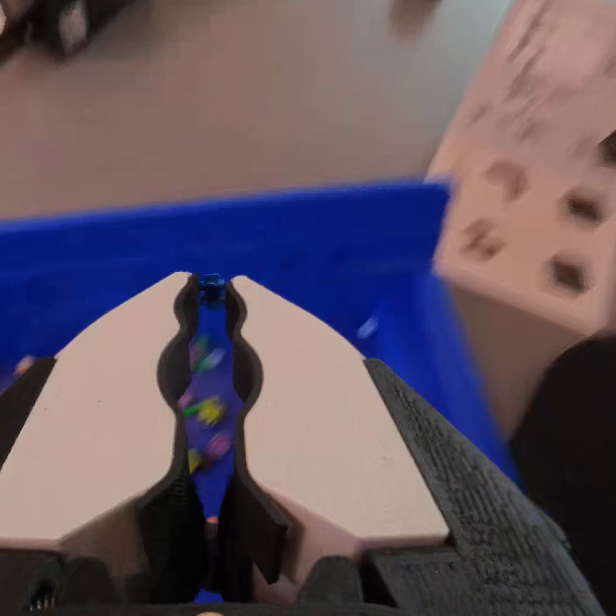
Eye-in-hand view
Q1. Taking 30 inches as the threshold, is the point at column 233, row 170 beyond it from the camera?
A1. no

Q2. Taking 30 inches as the threshold, is the point at column 154, row 94 beyond it from the camera?
A2. no

Q3. Taking 6 inches as the threshold, is the point at column 155, row 579 beyond it from the camera?
A3. yes

Q4. Taking 3 inches as the threshold, is the point at column 362, row 370 beyond it from the camera?
A4. yes

Q5. Taking 4 inches as the threshold, is the point at column 389, row 334 beyond it from the camera?
A5. yes

Q6. Taking 1 inch as the threshold, is the point at column 479, row 537 beyond it from the camera?
A6. yes

Q7. How far is the point at column 244, row 581 from me, looking through this camera?
A7. roughly 8.0 inches

Q8. Please give distance of the point at column 479, row 537 from the point at column 389, row 334.
A8. roughly 8.1 inches

